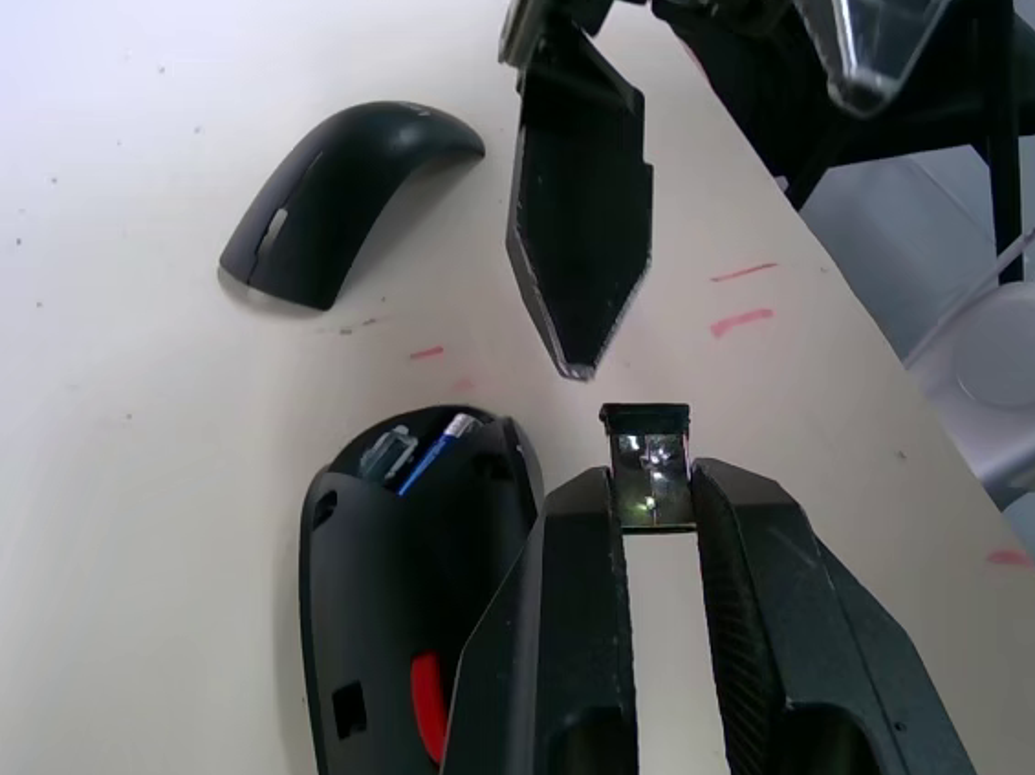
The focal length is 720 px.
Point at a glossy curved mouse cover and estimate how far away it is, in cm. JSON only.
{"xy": [341, 196], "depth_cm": 24.8}
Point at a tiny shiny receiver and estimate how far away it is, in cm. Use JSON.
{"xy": [651, 469], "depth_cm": 10.0}
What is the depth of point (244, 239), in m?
0.253
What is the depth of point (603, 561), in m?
0.072
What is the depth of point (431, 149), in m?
0.267
